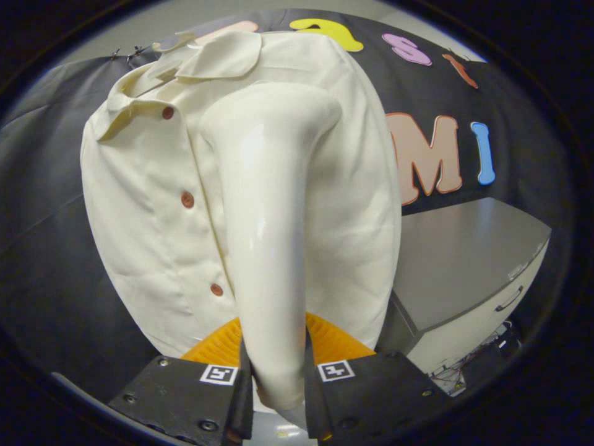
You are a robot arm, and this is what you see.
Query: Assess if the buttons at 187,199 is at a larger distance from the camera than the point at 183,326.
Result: No.
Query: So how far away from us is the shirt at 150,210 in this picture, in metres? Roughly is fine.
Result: 0.16 metres.
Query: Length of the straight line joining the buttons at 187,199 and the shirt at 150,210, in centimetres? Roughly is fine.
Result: 5 centimetres.
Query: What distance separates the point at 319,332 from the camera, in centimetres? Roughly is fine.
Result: 11 centimetres.
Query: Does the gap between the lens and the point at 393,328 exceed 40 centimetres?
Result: No.
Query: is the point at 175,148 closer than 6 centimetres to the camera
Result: No.
